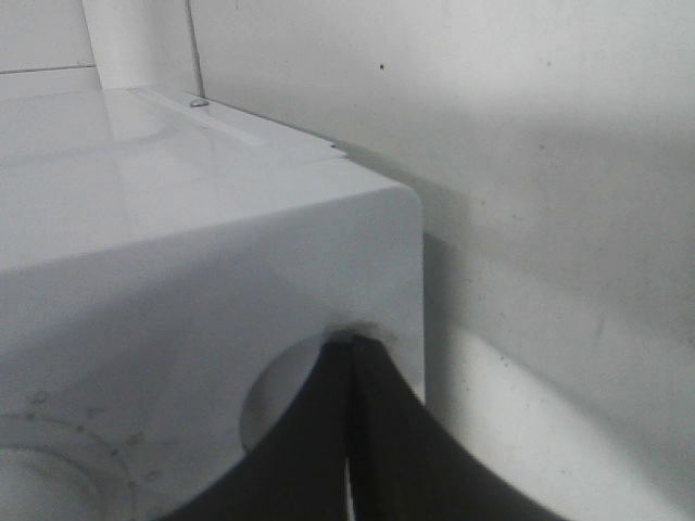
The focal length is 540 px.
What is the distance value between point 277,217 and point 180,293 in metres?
0.024

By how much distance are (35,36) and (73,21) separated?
57 mm

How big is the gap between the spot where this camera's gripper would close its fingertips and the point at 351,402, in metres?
0.022

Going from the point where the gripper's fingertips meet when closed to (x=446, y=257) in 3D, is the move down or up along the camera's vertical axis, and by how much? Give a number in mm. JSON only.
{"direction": "up", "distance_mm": 26}

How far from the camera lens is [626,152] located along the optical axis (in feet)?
0.312

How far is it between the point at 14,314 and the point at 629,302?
0.107 meters

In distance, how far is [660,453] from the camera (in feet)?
0.332

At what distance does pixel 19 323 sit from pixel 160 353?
2.4cm

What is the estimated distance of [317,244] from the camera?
11.4cm

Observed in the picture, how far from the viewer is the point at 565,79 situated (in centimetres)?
10.3

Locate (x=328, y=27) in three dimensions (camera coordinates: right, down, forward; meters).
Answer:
(-0.006, -0.070, 0.181)

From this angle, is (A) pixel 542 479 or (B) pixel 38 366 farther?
(A) pixel 542 479

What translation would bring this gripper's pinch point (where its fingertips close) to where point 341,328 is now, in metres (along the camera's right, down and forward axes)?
(-0.002, -0.011, 0.002)

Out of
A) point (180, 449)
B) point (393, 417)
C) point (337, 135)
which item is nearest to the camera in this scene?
point (393, 417)

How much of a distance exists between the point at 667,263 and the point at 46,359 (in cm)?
10.6

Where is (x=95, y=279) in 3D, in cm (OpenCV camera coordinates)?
(-4.3, 0.7, 9.4)

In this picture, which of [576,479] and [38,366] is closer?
[38,366]

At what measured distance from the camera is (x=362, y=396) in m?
0.092

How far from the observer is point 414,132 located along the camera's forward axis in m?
0.150

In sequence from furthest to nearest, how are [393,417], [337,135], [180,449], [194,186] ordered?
[337,135] → [194,186] → [180,449] → [393,417]

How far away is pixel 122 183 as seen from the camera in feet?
0.433

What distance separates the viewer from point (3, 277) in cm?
8.8

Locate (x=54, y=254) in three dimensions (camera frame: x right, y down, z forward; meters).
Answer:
(-0.049, 0.003, 0.092)

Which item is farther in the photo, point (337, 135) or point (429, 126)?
point (337, 135)

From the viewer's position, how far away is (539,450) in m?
0.131

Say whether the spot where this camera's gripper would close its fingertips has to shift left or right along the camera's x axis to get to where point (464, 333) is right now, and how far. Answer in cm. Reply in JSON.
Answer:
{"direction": "right", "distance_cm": 3.2}

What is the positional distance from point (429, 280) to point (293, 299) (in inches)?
2.21
